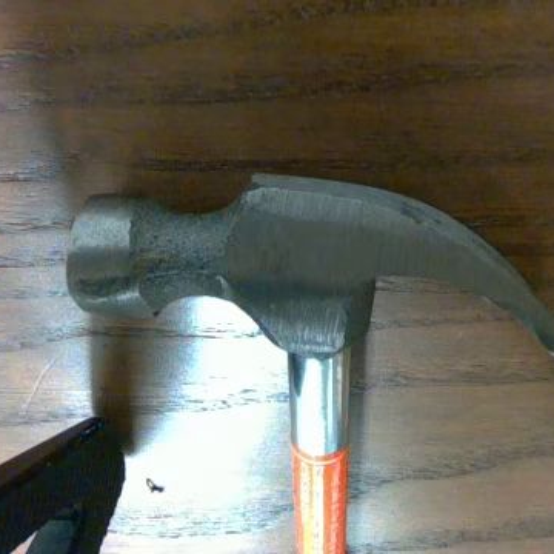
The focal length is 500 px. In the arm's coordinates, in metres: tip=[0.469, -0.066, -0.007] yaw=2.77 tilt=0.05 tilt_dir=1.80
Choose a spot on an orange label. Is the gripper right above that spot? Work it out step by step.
Orange label: at (317, 470)
Going straight down, the gripper lands at: (345, 458)
Error right in the image ≈ -0.004 m
Error up in the image ≈ 0.008 m, after correcting for the viewing angle (in raw pixels, the point is below the landing spot)
Image right, in the arm's axes = (cos(yaw), sin(yaw)) = (cos(2.77), sin(2.77)) = (-0.932, 0.363)
Image up, in the arm's axes = (-sin(yaw), cos(yaw)) = (-0.363, -0.932)
Move = error right × image right + error up × image up = -0.004 × (-0.932, 0.363) + 0.008 × (-0.363, -0.932) = (0.001, -0.009) m
Goal = tip + move = (0.469, -0.066) + (0.001, -0.009) = (0.470, -0.075) m
Distance to move = √(0.001² + (-0.009)²) = 0.009 m
Lined up (within 0.02 m)? 0.009 < 0.02, so yes
